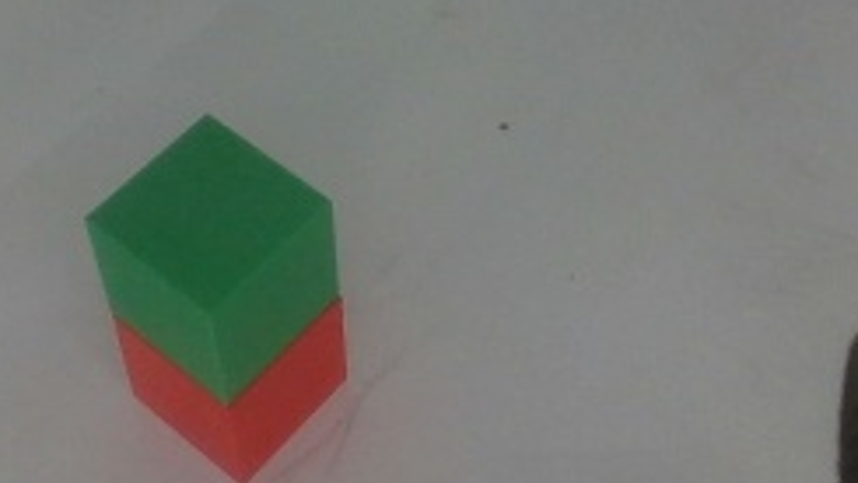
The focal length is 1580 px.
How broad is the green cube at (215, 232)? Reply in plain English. 7 cm, roughly.
